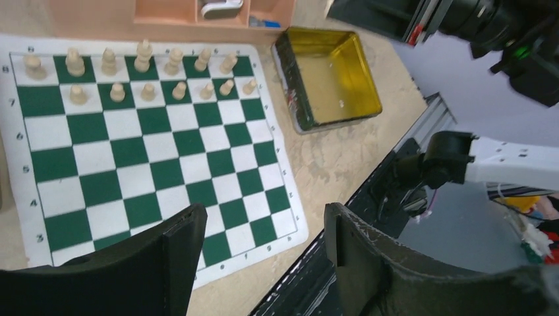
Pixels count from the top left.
**Quick one: the spot at pixel (x=266, y=191) or the spot at pixel (x=414, y=119), which is farther out from the camera?**
I think the spot at pixel (x=414, y=119).

**From the camera, how far is the spot at pixel (x=452, y=205)? No need to be exact.**
Roughly 26 inches from the viewpoint.

**What is the distance between the spot at pixel (x=266, y=191) and the spot at pixel (x=414, y=119), measured point to point? No need to be exact.**
Close to 17 inches.

**How far away does the spot at pixel (x=458, y=76) sit from the point where this was shot? No need to be exact.**
The camera is 27 inches from the spot at pixel (x=458, y=76).

